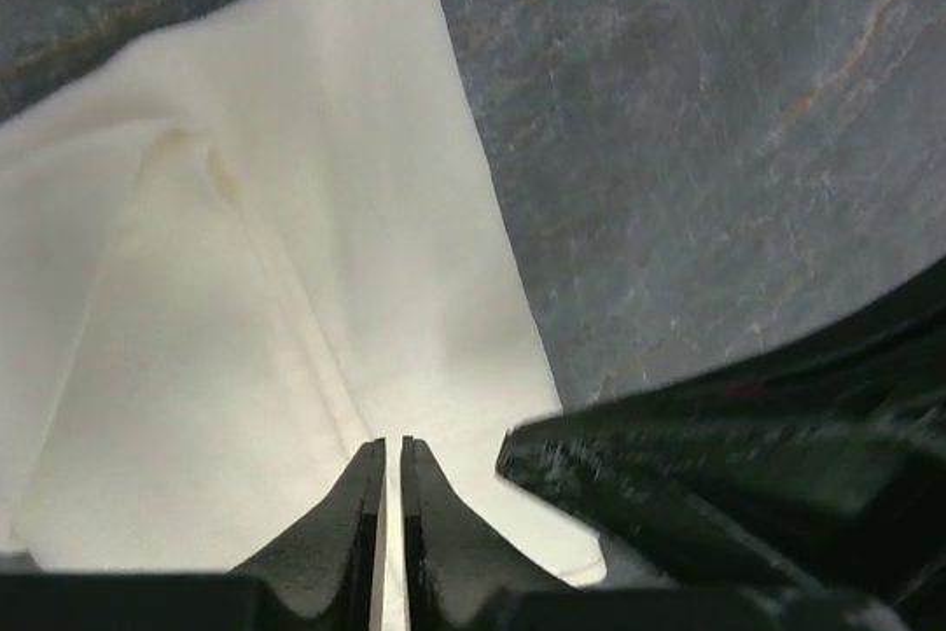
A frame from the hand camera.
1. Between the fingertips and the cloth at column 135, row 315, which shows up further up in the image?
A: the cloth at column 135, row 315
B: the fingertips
A
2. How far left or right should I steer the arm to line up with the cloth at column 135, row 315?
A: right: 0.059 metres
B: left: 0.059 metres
B
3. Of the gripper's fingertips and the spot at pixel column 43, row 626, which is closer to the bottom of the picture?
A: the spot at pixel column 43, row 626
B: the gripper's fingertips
A
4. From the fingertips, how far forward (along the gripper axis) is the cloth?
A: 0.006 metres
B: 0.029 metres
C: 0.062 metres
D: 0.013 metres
B
